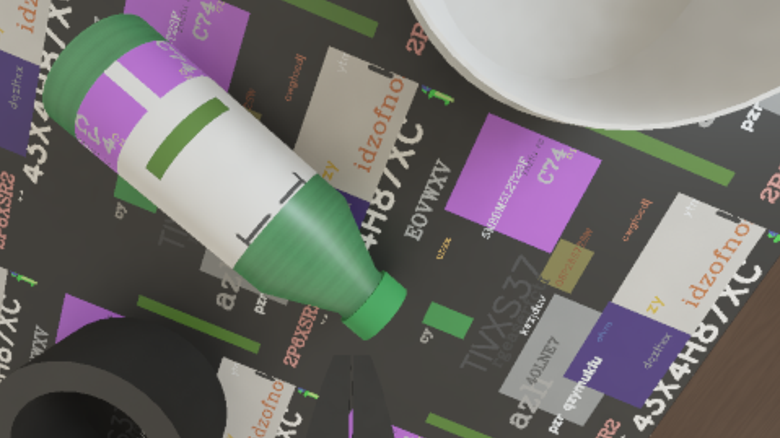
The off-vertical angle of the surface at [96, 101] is 90 deg.
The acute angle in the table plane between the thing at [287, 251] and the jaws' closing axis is 40 deg.
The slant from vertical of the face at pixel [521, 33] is 90 deg.
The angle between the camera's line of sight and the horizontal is 77 deg.
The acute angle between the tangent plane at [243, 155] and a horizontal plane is 44 deg.
